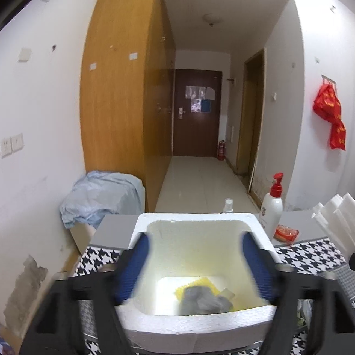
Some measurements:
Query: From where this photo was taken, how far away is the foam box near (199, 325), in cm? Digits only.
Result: 9.4
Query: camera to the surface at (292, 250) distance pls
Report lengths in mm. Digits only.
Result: 337
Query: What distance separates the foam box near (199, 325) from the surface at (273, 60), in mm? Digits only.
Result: 2161
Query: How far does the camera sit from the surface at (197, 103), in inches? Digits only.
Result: 136.3
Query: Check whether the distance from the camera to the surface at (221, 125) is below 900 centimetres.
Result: yes
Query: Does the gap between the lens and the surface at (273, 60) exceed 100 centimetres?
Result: yes
